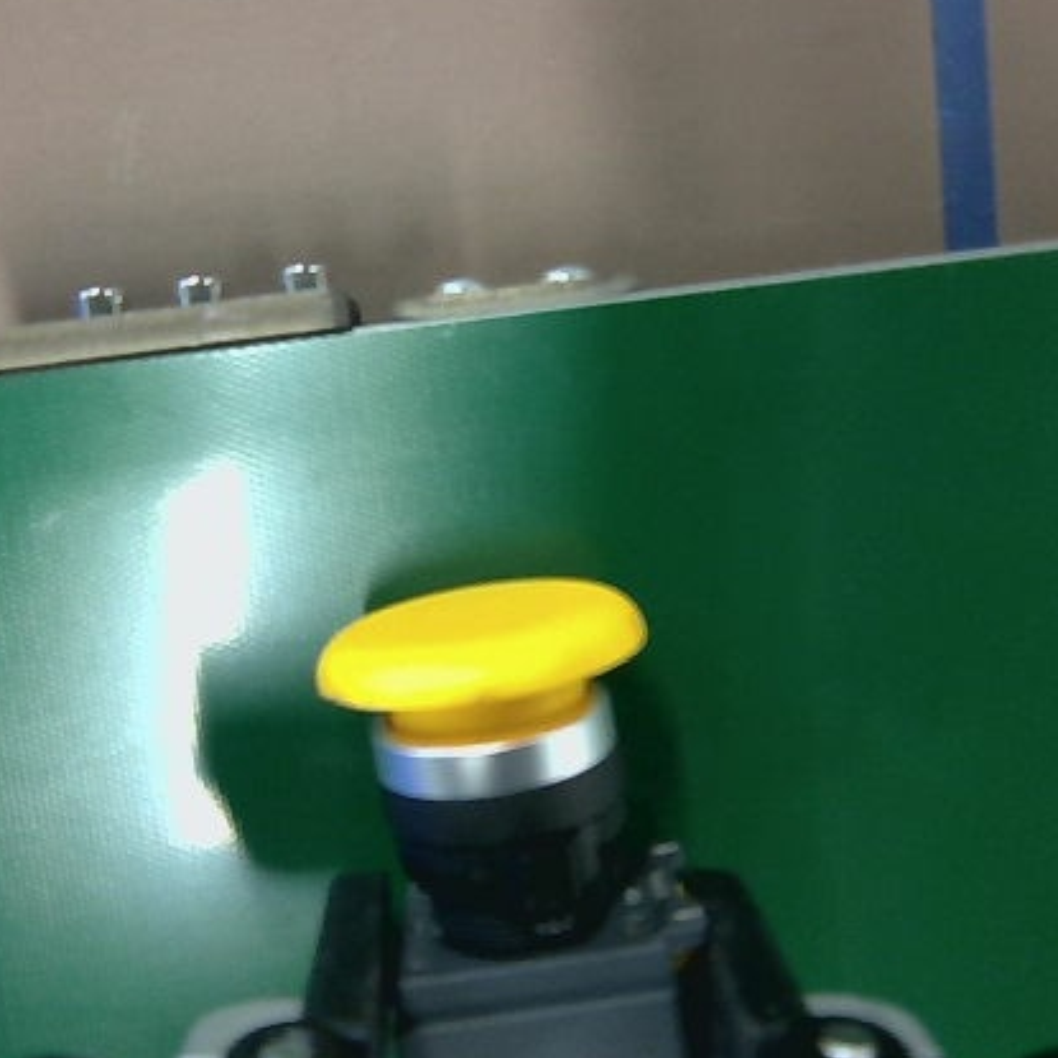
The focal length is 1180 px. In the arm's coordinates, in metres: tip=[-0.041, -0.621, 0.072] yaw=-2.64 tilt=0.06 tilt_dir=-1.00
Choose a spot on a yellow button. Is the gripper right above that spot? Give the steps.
Yellow button: at (472, 664)
Spot straight below the gripper: (552, 941)
Gap right in the picture ≈ -0.009 m
Gap up in the picture ≈ 0.042 m
Picture right, in the arm's axes = (cos(yaw), sin(yaw)) = (cos(-2.64), sin(-2.64)) = (-0.877, -0.481)
Picture up, in the arm's axes = (-sin(yaw), cos(yaw)) = (0.481, -0.877)
Move = gap right × picture right + gap up × picture up = -0.009 × (-0.877, -0.481) + 0.042 × (0.481, -0.877) = (0.028, -0.033) m
Target = tip + move = (-0.041, -0.621) + (0.028, -0.033) = (-0.013, -0.654) m
Distance to move = √(0.028² + (-0.033)²) = 0.043 m
Lined up (within 0.02 m)? 0.043 ≥ 0.02, so no
